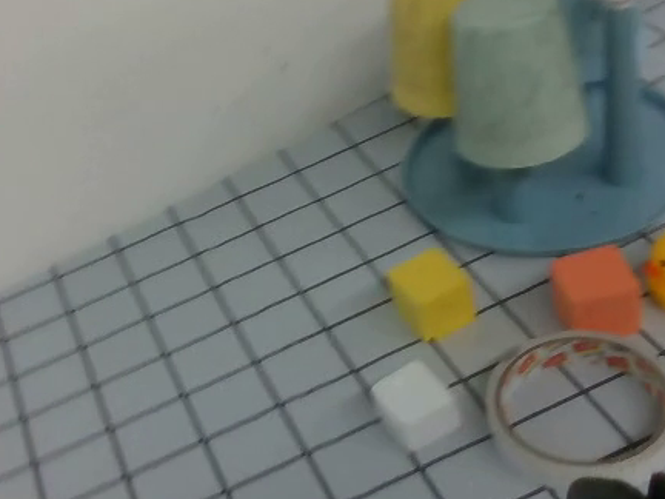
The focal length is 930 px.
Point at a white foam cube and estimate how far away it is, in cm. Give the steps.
Pixel: (417, 405)
Opposite edges: (397, 371), (435, 440)
Size in the image = √((435 - 397)² + (440 - 371)²) = 79 px
Actual size ≈ 4.0 cm
Distance = focal length · actual size / size in the image = 930 · 4.0 / 79 = 47.1 cm
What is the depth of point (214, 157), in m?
0.688
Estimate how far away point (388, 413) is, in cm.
47.9
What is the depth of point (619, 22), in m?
0.506
